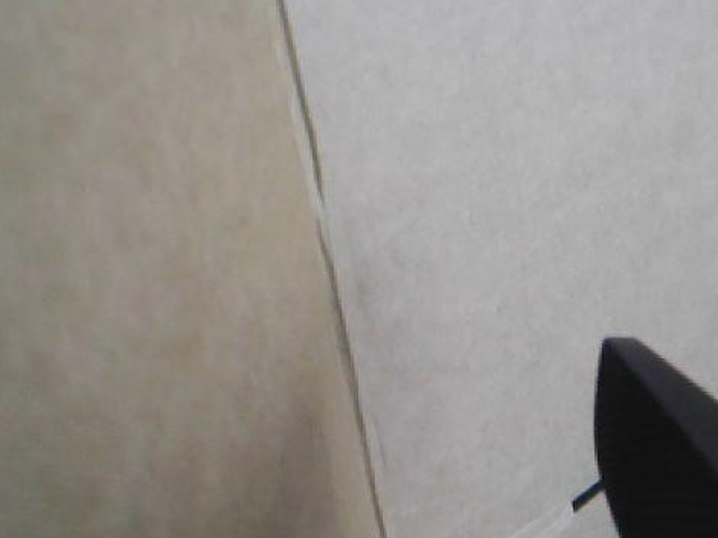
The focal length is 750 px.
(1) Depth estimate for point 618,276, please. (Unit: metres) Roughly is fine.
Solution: 0.20
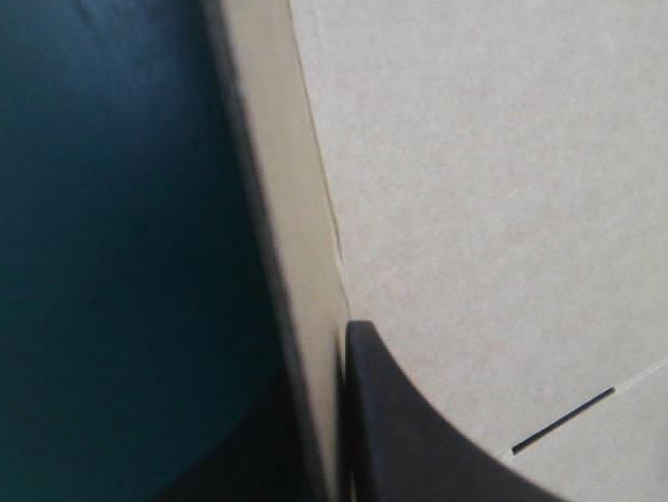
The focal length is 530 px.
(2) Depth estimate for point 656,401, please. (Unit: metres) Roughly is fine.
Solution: 0.27
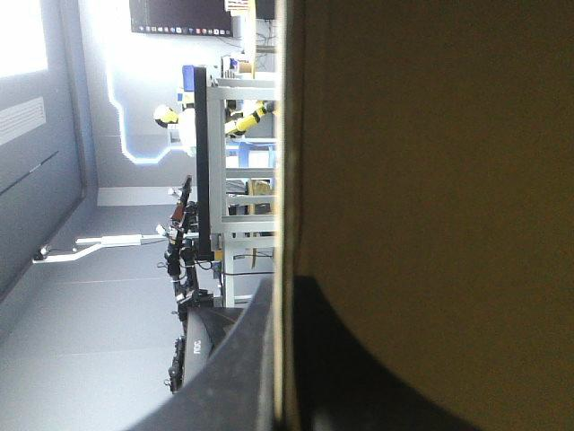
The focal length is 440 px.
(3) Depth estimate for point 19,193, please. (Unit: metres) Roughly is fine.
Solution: 3.18
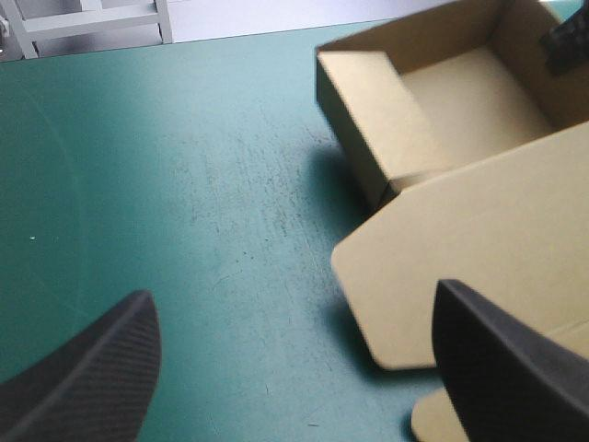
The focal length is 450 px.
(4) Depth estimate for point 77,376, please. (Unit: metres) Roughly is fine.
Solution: 0.08
